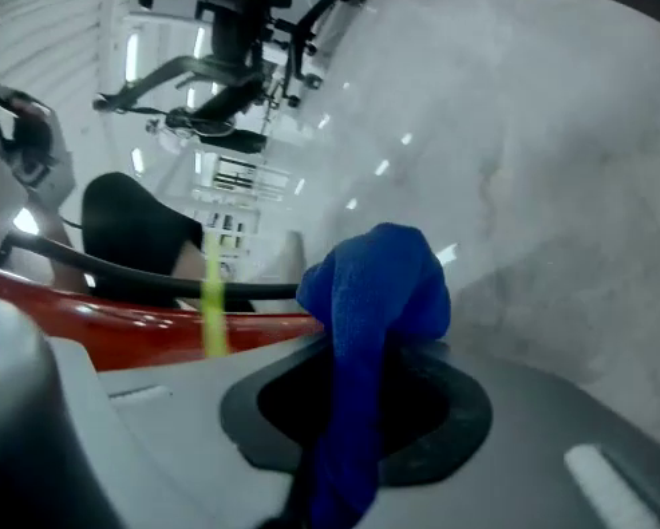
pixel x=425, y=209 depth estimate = 15.0 centimeters
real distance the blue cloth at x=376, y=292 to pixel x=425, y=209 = 10.2 centimeters
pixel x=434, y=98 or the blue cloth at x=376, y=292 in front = the blue cloth at x=376, y=292
